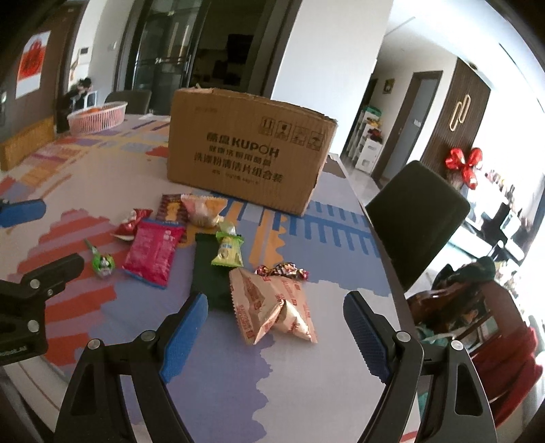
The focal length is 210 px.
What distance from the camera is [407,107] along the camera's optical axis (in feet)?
8.05

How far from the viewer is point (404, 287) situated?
1.915 ft

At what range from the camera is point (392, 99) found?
2.77 metres

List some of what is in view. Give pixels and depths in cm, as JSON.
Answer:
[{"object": "tan packet", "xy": [273, 307], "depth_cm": 15.2}]

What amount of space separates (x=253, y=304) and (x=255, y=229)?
0.14 m

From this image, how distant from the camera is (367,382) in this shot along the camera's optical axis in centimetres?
14.5

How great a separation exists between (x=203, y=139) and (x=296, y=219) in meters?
0.18

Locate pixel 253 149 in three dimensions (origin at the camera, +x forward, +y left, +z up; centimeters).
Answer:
(26.0, 2.9, 11.2)

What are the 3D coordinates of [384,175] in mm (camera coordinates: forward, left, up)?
(3201, -1888, 1031)

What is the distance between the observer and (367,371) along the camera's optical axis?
0.507ft

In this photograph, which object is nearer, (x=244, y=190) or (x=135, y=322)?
(x=135, y=322)

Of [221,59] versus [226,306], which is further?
[221,59]

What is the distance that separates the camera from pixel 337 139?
4.447 feet

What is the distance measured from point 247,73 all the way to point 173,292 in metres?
1.79

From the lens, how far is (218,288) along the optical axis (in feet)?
0.60

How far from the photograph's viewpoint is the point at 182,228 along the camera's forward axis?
22.4 centimetres

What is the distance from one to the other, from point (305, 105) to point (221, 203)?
1.35m

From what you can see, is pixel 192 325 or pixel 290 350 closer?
pixel 192 325
